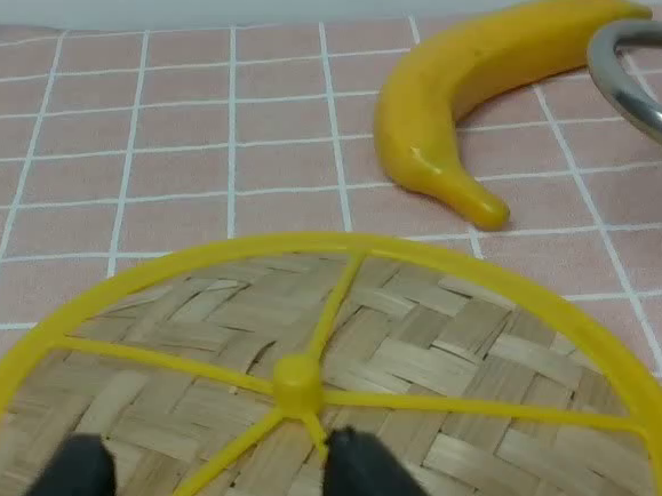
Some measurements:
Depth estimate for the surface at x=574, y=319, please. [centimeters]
Approximately 34.7 centimeters.
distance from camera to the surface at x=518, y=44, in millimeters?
Its depth is about 486 millimeters.
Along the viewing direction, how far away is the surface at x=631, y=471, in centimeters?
About 29.3 centimeters from the camera.
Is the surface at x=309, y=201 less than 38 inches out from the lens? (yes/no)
Yes
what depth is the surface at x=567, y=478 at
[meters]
Looks like 0.287 meters.
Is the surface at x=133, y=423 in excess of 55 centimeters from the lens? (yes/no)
No
